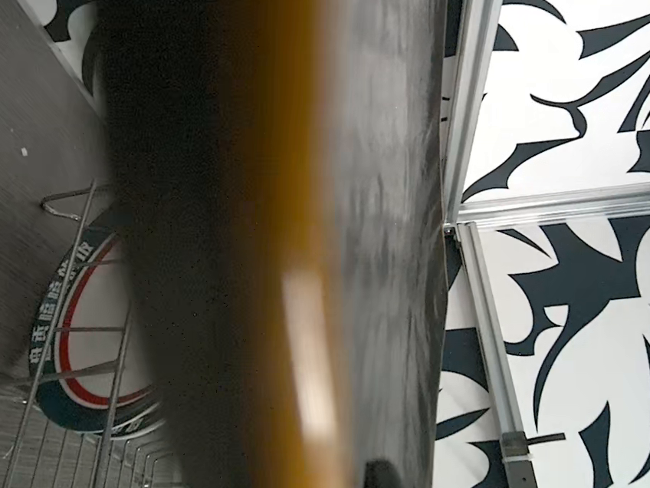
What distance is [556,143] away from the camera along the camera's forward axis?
0.704 metres

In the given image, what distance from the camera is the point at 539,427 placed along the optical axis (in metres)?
0.718

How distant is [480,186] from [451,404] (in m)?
0.304

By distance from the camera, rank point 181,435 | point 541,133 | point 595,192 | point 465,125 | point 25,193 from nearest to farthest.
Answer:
1. point 181,435
2. point 25,193
3. point 465,125
4. point 541,133
5. point 595,192

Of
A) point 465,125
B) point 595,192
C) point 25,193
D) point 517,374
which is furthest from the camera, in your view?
point 595,192

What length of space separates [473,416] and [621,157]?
1.341 feet

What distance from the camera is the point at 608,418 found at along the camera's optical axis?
71.3 centimetres

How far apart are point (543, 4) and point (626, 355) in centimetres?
48.8

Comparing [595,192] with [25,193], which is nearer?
[25,193]

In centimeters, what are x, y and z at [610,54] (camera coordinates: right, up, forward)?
(32.4, 20.2, 56.8)

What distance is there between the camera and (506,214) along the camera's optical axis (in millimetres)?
832

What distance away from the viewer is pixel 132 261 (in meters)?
0.076

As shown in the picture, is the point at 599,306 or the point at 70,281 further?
the point at 599,306

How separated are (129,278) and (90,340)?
1.112ft

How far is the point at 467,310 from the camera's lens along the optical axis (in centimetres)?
79.0

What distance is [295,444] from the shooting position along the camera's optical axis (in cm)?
7.4

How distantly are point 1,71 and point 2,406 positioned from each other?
233 millimetres

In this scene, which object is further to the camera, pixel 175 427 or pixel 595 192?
pixel 595 192

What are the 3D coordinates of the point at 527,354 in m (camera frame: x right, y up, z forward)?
(0.294, -0.145, 0.758)

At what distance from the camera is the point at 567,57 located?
56.8 cm

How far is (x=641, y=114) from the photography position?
2.168 ft

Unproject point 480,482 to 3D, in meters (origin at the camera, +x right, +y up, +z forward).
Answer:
(0.205, -0.287, 0.698)

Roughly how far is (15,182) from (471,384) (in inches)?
24.18
